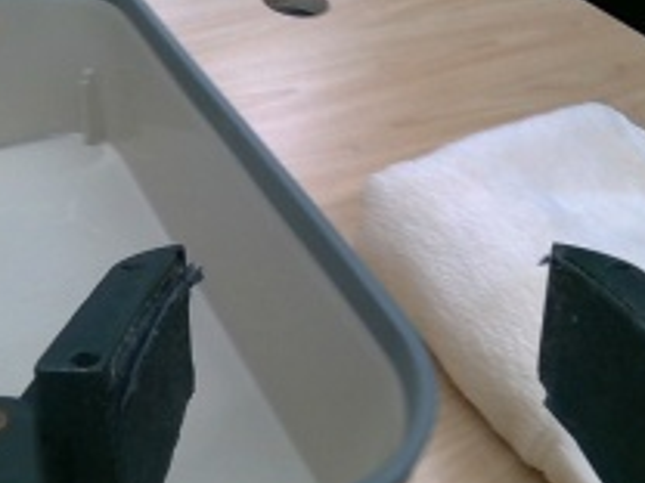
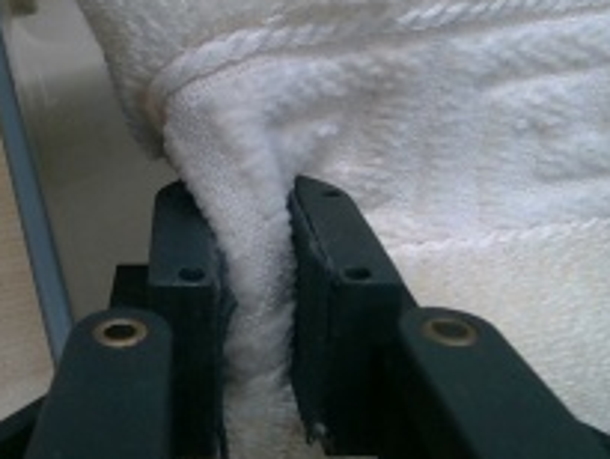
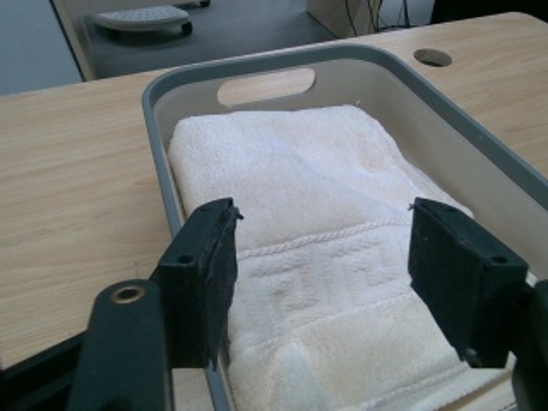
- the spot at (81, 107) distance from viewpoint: 39 cm
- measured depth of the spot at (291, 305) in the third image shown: 18 cm
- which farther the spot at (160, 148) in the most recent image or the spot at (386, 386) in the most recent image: the spot at (160, 148) in the most recent image
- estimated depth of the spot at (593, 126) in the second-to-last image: 14 cm
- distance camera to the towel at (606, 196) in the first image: 31 cm
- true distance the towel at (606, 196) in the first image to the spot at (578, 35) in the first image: 27 cm
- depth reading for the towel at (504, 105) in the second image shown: 13 cm
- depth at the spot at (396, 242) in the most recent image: 19 cm
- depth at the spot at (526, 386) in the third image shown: 6 cm
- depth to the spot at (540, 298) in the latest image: 6 cm
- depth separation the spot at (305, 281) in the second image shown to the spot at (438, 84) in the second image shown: 3 cm
